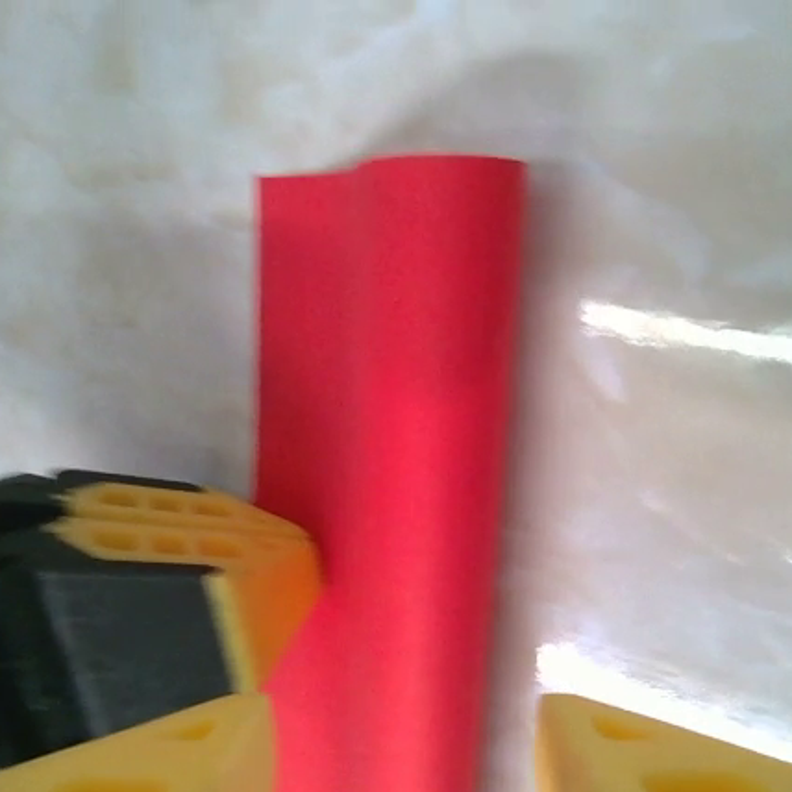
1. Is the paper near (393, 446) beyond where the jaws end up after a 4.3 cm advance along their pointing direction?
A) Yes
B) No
A
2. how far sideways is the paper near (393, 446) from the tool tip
0.2 cm to the left
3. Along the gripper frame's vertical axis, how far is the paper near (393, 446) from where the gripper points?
1.1 cm up
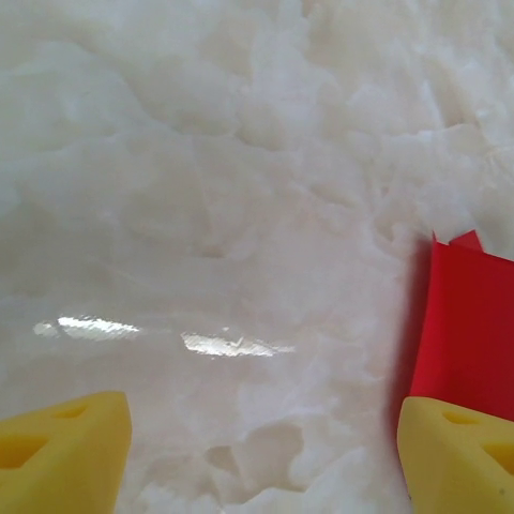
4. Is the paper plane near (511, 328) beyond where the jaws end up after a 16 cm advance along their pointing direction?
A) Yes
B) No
B
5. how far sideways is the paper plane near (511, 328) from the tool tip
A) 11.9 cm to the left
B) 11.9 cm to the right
B
